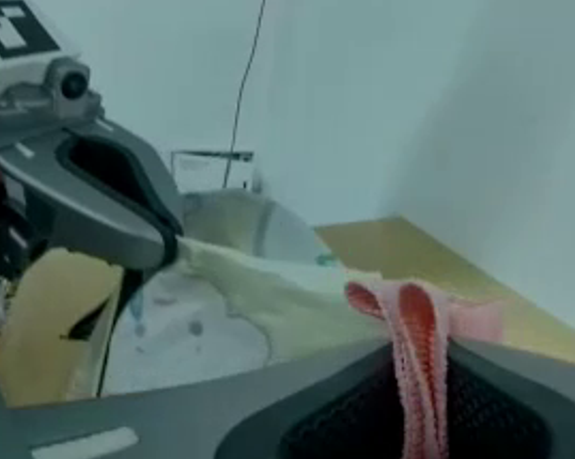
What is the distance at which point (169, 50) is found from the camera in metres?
1.020

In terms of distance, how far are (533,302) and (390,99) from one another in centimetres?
47.9

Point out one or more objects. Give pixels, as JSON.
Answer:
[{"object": "pink cloth", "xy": [413, 432]}]

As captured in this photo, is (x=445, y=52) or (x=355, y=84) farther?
(x=355, y=84)

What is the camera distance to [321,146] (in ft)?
3.015

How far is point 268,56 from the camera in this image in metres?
1.101

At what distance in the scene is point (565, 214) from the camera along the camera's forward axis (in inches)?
11.88

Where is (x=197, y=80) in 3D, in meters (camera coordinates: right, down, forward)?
(-0.331, -0.491, 1.089)

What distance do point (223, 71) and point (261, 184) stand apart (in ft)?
1.521

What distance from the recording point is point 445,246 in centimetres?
52.0

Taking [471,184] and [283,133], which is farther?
[283,133]

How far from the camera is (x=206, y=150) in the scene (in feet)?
3.984

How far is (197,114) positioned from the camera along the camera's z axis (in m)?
1.147

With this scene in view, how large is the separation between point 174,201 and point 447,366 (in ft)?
0.552

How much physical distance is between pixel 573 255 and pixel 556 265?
31 mm

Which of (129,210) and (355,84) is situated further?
(355,84)

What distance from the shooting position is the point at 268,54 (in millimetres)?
1098

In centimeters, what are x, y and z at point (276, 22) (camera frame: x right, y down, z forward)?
(-8.4, -71.5, 104.0)
